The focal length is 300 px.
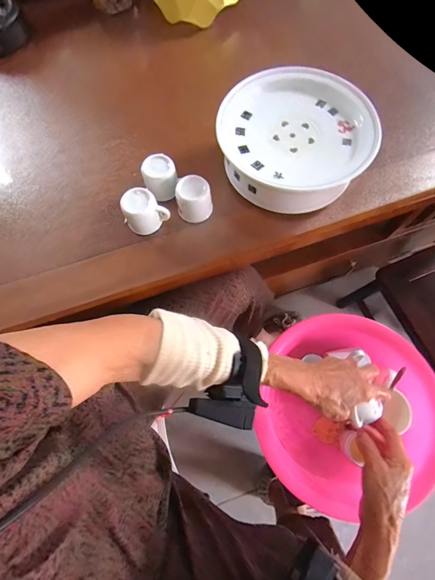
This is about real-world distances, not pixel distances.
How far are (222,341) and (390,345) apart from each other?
395 mm

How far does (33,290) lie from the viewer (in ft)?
1.44

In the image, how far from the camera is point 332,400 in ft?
1.15

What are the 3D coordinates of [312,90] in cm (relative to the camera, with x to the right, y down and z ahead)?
(14.9, -31.4, 46.6)

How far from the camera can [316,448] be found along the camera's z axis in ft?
1.80

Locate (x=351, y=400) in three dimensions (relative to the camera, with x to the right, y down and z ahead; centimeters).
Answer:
(16.1, 13.3, 35.7)

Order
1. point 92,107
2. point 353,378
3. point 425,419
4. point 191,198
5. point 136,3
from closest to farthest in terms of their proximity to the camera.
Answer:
point 353,378
point 191,198
point 425,419
point 92,107
point 136,3

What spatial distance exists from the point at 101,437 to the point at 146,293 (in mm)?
198

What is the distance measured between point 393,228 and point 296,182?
0.34 metres

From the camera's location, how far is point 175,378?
0.969 feet

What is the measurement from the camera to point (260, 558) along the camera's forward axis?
15.22 inches

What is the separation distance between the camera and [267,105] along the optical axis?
1.502ft

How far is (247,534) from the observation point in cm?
43.3

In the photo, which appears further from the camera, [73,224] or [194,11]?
[194,11]

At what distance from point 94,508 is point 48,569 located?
11.4 centimetres

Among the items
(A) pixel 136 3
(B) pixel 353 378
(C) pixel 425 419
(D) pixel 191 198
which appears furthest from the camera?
(A) pixel 136 3

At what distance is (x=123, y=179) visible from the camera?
0.50 metres

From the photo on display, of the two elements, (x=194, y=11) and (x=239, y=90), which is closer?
(x=239, y=90)

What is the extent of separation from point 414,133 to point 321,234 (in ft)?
0.83

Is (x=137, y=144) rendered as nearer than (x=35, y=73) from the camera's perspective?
Yes

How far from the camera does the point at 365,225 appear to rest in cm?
48.7

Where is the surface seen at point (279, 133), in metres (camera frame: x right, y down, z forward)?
(0.094, -0.237, 0.447)

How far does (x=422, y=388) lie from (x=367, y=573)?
31.2 centimetres
